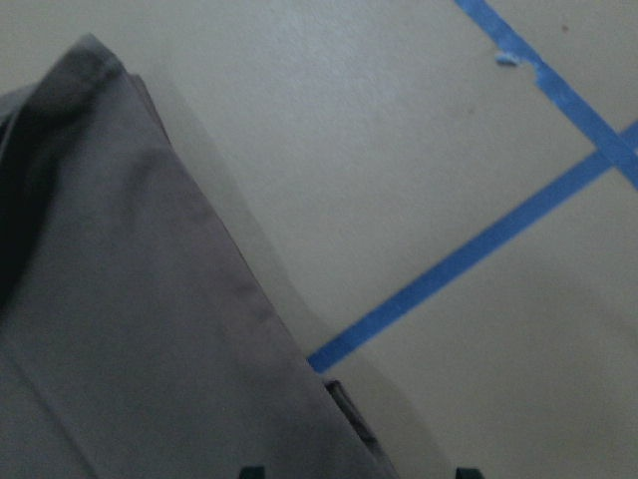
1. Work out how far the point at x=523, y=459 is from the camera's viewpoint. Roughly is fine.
roughly 0.18 m
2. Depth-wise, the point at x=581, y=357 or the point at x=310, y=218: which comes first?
the point at x=581, y=357
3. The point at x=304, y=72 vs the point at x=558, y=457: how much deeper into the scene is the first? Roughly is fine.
roughly 0.05 m
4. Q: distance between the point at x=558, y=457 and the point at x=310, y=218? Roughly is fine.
roughly 0.14 m
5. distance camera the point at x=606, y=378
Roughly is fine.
roughly 0.18 m
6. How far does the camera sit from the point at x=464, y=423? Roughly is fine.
roughly 0.19 m
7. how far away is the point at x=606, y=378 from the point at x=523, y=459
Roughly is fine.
roughly 0.05 m
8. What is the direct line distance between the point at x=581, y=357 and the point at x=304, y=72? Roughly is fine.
roughly 0.18 m
